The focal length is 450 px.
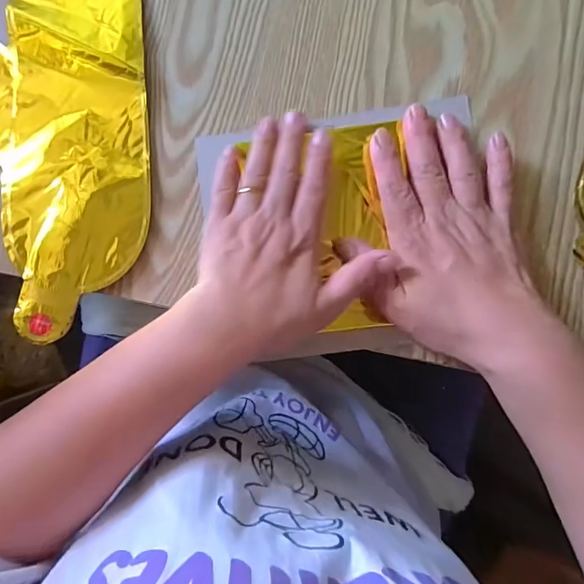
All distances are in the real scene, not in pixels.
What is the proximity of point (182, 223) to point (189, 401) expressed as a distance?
124 mm

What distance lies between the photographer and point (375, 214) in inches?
12.50

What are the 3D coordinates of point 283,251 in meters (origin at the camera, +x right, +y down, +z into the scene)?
(-0.008, -0.027, 0.278)

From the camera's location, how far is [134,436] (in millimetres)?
253

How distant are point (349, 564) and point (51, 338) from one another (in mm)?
223

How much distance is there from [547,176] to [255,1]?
24.0 centimetres

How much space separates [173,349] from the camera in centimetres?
25.4

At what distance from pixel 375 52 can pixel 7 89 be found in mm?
274

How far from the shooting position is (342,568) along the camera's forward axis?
220mm

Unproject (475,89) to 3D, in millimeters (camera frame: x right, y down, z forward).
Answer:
(124, -144, 328)

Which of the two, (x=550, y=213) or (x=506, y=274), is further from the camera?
(x=550, y=213)

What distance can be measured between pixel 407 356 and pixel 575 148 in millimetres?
181

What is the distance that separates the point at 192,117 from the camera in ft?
1.021

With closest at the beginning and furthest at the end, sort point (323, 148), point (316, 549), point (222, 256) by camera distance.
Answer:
point (316, 549), point (222, 256), point (323, 148)

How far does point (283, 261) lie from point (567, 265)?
0.636 feet

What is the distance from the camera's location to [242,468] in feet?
0.915

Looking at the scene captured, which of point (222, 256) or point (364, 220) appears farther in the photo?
point (364, 220)

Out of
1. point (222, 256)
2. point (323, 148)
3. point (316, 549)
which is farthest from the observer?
point (323, 148)

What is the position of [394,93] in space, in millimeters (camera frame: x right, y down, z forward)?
(69, -142, 323)

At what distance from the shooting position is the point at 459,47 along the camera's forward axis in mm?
327

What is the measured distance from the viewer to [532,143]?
1.083 ft

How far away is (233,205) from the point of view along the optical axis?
29.2 centimetres

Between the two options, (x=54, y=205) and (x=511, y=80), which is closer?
(x=54, y=205)
